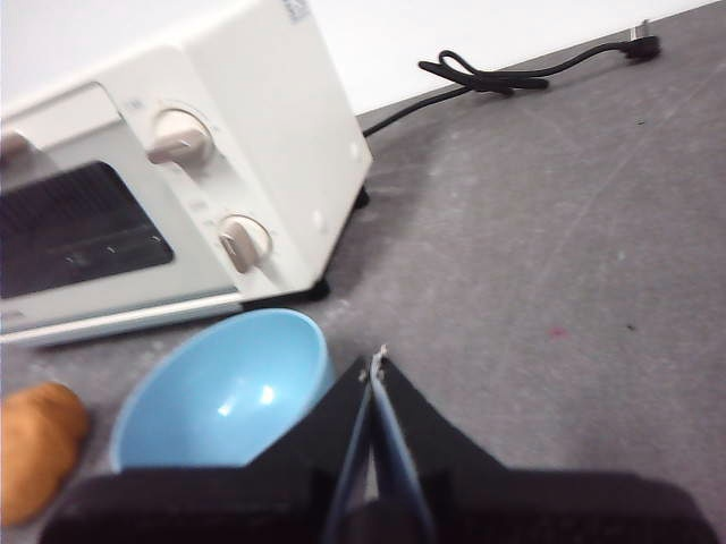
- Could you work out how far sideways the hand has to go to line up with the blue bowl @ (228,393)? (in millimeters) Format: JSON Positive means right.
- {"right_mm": -91}
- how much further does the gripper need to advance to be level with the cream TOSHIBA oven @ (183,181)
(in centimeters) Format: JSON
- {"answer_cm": 21}
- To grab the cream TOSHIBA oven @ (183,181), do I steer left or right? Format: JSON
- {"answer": "left"}
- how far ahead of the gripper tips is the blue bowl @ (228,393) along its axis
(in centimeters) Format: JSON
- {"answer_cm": 16}
